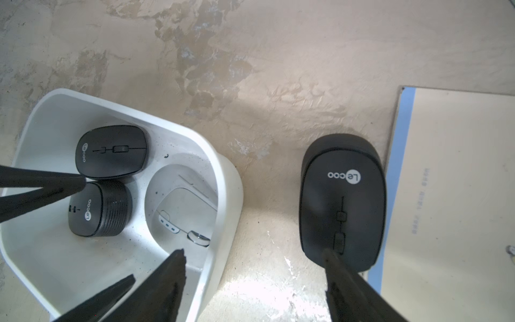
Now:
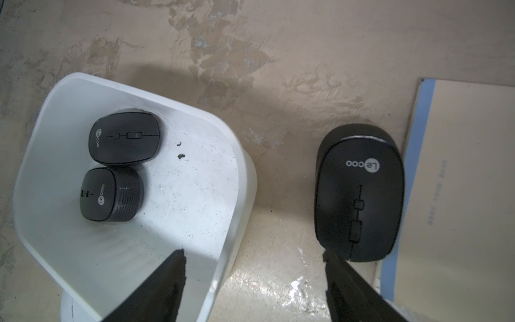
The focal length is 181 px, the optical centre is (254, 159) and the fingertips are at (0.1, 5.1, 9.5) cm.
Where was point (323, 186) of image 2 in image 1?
[307, 198]
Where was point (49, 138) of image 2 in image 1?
[35, 153]
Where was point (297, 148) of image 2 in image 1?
[282, 158]
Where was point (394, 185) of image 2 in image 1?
[375, 196]
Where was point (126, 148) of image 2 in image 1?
[113, 162]
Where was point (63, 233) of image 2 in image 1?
[49, 250]
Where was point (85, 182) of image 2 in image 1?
[73, 197]
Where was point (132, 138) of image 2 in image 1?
[119, 152]
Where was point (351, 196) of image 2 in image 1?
[334, 207]
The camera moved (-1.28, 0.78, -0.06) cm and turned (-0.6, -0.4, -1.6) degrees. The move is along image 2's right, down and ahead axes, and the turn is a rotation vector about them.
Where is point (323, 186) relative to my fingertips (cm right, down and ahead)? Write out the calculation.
Match in image 1: (307, 198)
Lens distortion: small
Without the rotation = (307, 198) rotated by (0.6, 0.4, 1.6) degrees = (307, 198)
Disparity in x = 307 − 323 = -16 px
Pixels from centre = 307 − 254 = 53 px
Depth = (focal length × move right − pixels from centre × move ahead) / disparity = (181 × (-1.28) − 53 × (-0.06)) / (-16) = (-231.68 − (-3.18)) / (-16) = -228.5 / (-16) = 14.3 cm
Right of the camera = (x − centre x) × depth / focal length = (323 − 254) × 14.3 / 181 = 5.5 cm
Down from the camera = (y − centre y) × depth / focal length = (186 − 159) × 14.3 / 181 = 2.1 cm
From the fingertips = (right, down, depth) − fingertips = (5.5, 2.1, 14.3) − (0.1, 5.1, 9.5) = (5.4, -3.0, 4.8) cm
Would the fingertips close on that exact spot? no
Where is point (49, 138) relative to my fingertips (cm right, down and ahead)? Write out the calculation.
Match in image 1: (35, 153)
Lens distortion: small, but non-square pixels can throw off triangulation
Depth ≈ 20.6 cm
Right of the camera = (x − centre x) × depth / focal length = (49 − 254) × 20.6 / 181 = -23.3 cm
Down from the camera = (y − centre y) × depth / focal length = (138 − 159) × 20.6 / 181 = -2.4 cm
From the fingertips = (right, down, depth) − fingertips = (-23.3, -2.4, 20.6) − (0.1, 5.1, 9.5) = (-23.4, -7.5, 11.1) cm
Would the fingertips close on that exact spot? no
